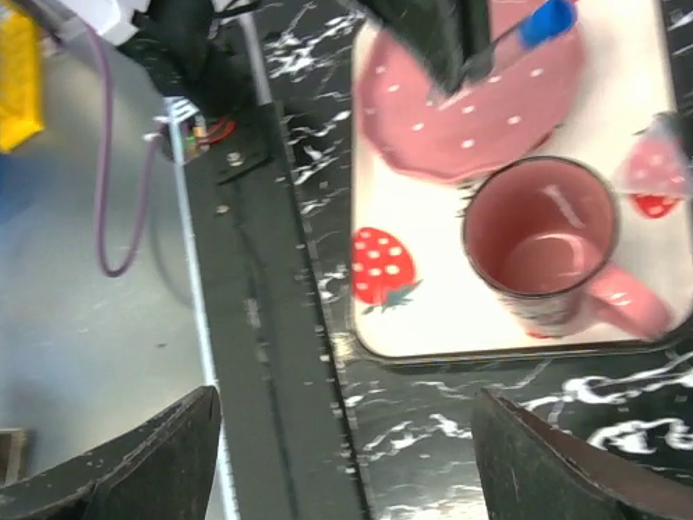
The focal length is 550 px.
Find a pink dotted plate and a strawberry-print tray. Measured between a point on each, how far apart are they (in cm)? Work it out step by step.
Pink dotted plate: at (459, 140), depth ≈ 46.3 cm
Strawberry-print tray: at (424, 308), depth ≈ 45.3 cm
Offset across the image ≈ 14.7 cm
Depth offset = 46.3 − 45.3 = 1.0 cm
Distance = √(offset across the image² + depth offset²) = √(14.7² + 1.0²) = 14.7 cm
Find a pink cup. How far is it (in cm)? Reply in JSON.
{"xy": [543, 220], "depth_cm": 38.9}
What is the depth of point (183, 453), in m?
0.114
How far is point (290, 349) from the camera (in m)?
0.501
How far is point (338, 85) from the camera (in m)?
0.548
